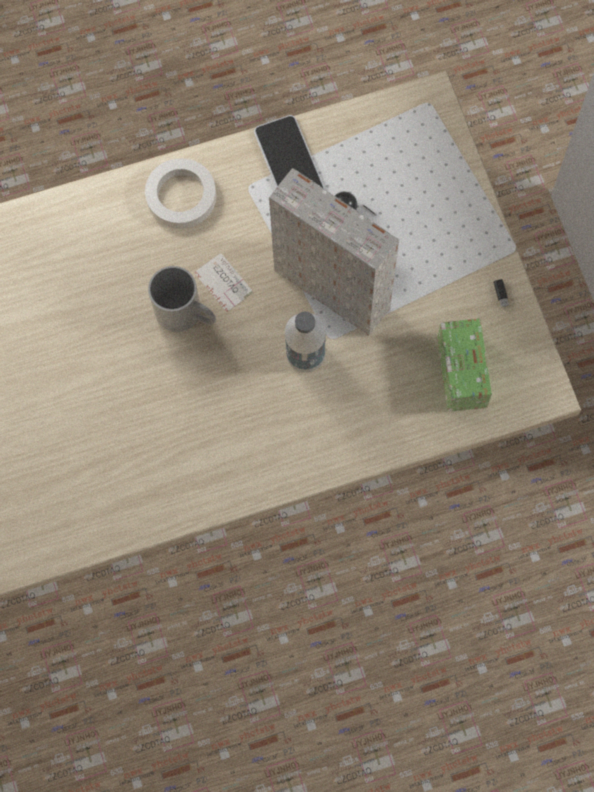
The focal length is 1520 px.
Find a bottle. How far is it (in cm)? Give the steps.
Location: (305, 342)
Edge pixels: (285, 342), (325, 342)
Size in pixels = 325 - 285 = 40 px
Physical size ≈ 5.9 cm
Distance from the camera = focal length · physical size / size in pixels = 1520 · 5.9 / 40 = 224.2 cm
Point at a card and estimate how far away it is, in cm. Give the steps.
Location: (223, 282)
Edge pixels: (207, 262), (239, 302)
Size in pixels = √((239 - 207)² + (302 - 262)²) = 51 px
Physical size ≈ 8.5 cm
Distance from the camera = focal length · physical size / size in pixels = 1520 · 8.5 / 51 = 253.3 cm
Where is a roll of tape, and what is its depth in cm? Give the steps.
Location: (171, 172)
Edge pixels: (145, 193), (215, 193)
Size in pixels = 215 - 145 = 70 px
Physical size ≈ 11.2 cm
Distance from the camera = focal length · physical size / size in pixels = 1520 · 11.2 / 70 = 243.2 cm
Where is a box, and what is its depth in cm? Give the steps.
Location: (464, 365)
Edge pixels: (458, 320), (470, 409)
Size in pixels = √((470 - 458)² + (409 - 320)²) = 90 px
Physical size ≈ 13.8 cm
Distance from the camera = focal length · physical size / size in pixels = 1520 · 13.8 / 90 = 233.1 cm
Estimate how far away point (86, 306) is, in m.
2.43
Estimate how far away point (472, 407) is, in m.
2.36
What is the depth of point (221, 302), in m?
2.42
